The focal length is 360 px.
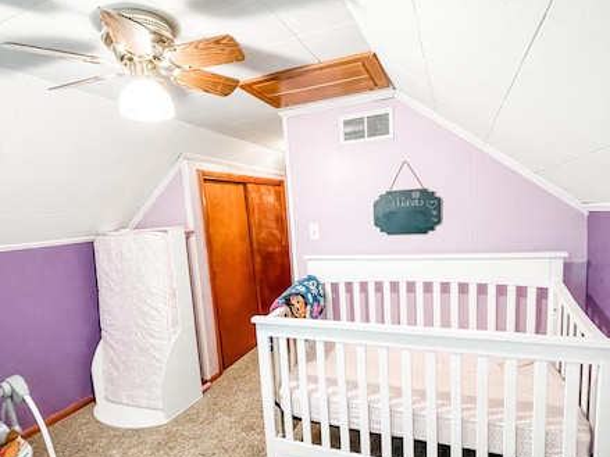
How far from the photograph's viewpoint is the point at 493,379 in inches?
67.4

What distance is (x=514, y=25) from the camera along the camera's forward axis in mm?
825

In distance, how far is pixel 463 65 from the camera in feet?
4.13

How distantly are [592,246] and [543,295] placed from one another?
1.16ft

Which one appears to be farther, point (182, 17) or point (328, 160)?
point (328, 160)

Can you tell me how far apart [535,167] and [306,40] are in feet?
4.25

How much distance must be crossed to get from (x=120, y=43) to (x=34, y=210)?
151cm

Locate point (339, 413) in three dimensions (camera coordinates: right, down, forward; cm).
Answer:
(16, 85, 158)

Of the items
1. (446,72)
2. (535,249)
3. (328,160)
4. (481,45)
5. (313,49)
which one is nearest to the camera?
(481,45)

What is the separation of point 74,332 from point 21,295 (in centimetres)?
46

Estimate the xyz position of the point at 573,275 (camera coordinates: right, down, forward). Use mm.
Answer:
(1546, 284, 2093)

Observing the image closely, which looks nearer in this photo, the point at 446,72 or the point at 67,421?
the point at 446,72

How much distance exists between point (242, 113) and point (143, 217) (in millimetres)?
1245

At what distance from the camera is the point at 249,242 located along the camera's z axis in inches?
140

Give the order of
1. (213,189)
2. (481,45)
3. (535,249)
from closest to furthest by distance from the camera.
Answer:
(481,45) < (535,249) < (213,189)

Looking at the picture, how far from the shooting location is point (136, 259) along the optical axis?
2.44 metres

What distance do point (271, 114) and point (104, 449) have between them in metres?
2.44

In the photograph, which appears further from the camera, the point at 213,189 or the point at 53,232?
the point at 213,189

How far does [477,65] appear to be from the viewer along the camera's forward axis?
3.87ft

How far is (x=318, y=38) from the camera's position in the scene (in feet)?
5.50

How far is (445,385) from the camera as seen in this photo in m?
1.68

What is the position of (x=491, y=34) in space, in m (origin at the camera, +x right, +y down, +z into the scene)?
(0.45, -0.46, 0.93)

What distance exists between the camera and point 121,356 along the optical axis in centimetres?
248
